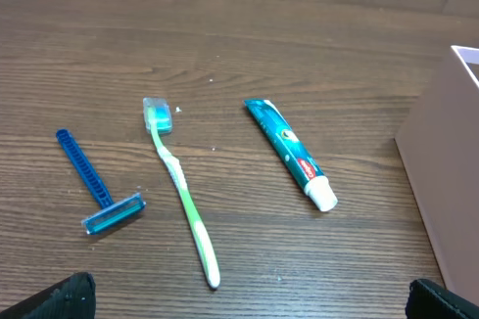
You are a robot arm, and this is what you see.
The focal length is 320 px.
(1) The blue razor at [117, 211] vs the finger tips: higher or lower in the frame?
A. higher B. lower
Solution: A
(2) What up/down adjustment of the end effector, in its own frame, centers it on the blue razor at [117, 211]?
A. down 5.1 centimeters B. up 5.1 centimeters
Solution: A
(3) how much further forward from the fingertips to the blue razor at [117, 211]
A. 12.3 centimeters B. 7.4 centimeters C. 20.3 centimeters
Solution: A
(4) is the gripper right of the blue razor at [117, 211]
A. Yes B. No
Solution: A
